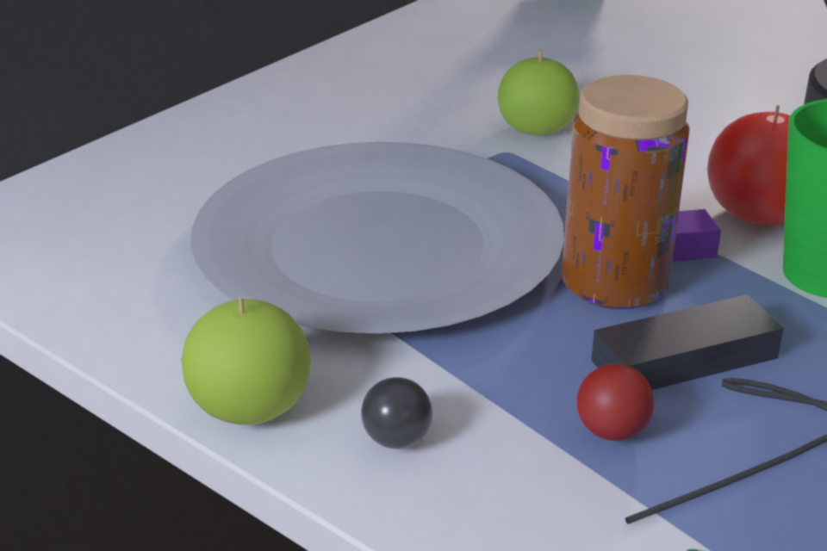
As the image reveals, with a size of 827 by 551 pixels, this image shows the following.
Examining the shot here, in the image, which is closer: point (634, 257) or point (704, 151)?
point (634, 257)

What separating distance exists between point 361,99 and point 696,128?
0.285 metres

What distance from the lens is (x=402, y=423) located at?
0.677 metres

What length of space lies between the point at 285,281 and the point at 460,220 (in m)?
0.144

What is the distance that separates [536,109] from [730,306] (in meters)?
0.279

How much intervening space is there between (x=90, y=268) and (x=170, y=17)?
27.5cm

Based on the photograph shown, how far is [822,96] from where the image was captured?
1021 mm

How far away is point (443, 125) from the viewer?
1045 mm

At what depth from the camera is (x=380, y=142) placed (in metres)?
0.978

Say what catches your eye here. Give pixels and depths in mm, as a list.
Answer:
- jar (624,190): 762 mm
- block (696,236): 856 mm

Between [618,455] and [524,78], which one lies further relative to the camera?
[524,78]

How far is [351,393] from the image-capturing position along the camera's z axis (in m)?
0.743

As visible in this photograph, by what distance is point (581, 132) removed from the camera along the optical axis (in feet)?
2.515

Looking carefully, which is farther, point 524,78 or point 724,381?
point 524,78

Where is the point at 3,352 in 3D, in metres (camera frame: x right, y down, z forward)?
(-0.267, 0.050, 0.819)

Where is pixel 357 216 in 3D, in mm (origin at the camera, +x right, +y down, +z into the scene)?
(-40, -43, 909)

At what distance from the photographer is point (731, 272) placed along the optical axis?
0.854 meters

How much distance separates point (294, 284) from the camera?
83.2 cm
